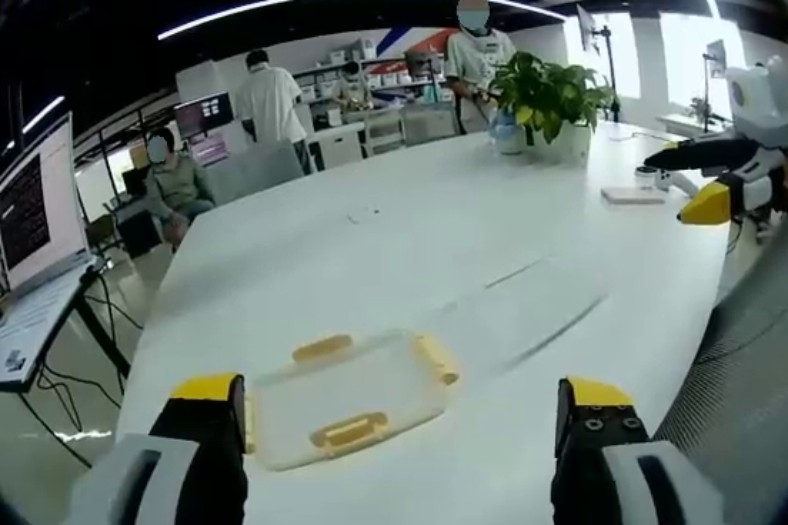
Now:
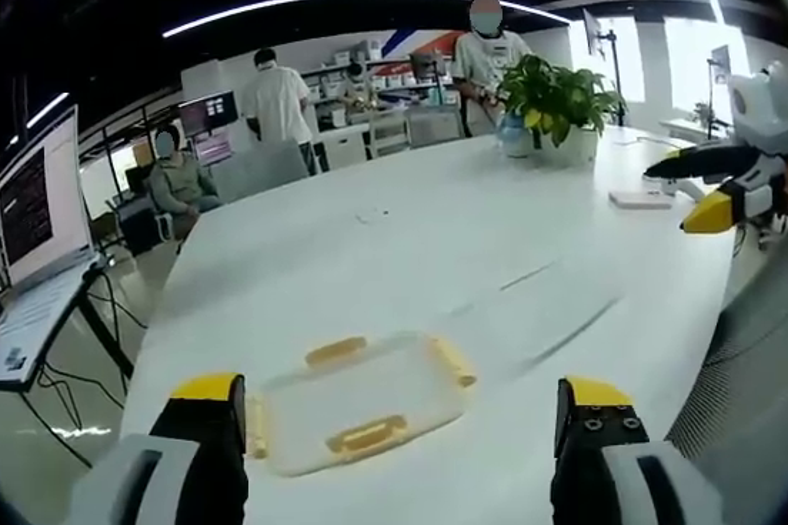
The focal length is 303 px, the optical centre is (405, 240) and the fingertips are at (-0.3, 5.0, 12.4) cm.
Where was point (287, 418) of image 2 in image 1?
[275, 415]
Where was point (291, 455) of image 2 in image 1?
[278, 450]
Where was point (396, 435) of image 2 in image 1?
[377, 432]
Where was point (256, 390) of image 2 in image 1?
[248, 387]
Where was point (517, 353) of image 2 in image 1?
[502, 350]
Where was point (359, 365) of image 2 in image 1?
[344, 363]
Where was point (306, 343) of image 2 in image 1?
[293, 340]
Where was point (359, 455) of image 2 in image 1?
[341, 451]
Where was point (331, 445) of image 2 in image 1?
[315, 440]
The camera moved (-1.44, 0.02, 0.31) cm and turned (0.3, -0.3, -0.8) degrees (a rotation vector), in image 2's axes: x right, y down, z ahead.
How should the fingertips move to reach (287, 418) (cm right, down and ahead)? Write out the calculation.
Same point in image 1: (275, 415)
Lens distortion: too large to triangulate
Depth ≈ 22.5 cm
Right of the camera ≈ -10.7 cm
Down from the camera ≈ 16.2 cm
From the fingertips = (right, down, depth) − fingertips = (-10.7, 16.2, 22.5) − (-0.3, 5.0, 12.4) = (-10.4, 11.2, 10.1) cm
Between the fingers? no
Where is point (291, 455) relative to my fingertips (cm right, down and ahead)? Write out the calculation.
Same point in image 1: (278, 450)
Lens distortion: too large to triangulate
Depth ≈ 18.9 cm
Right of the camera ≈ -9.3 cm
Down from the camera ≈ 17.6 cm
From the fingertips = (right, down, depth) − fingertips = (-9.3, 17.6, 18.9) − (-0.3, 5.0, 12.4) = (-9.0, 12.6, 6.5) cm
Between the fingers? no
